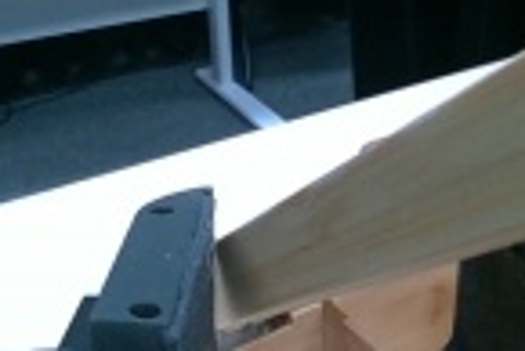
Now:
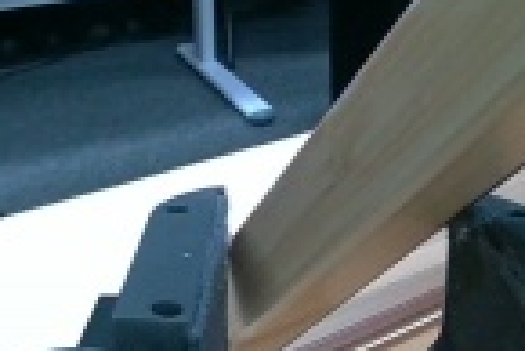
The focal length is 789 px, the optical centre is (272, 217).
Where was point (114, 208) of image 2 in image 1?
[113, 190]
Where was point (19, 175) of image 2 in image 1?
hidden
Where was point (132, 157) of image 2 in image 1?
hidden
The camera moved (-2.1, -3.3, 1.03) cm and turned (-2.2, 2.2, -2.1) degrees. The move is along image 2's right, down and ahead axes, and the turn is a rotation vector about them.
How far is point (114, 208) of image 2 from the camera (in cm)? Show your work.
Same point in image 1: (113, 190)
Lens distortion: small
Corrected for the turn = (113, 190) rotated by (2.2, -2.2, 2.1) degrees = (82, 153)
Parallax in y = 153 - 208 = -55 px
Pixels from centre = 153 - 217 = -64 px
Depth = (focal length * move down - pixels from centre * move ahead) / parallax = (789 * (-3.3) - (-64) * 1.03) / (-55) = (-2603.7 - (-65.92)) / (-55) = -2537.78 / (-55) = 46.1 cm
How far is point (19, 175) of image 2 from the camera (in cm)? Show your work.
Same point in image 1: hidden, so can't triangulate
Estimated depth: about 172.3 cm
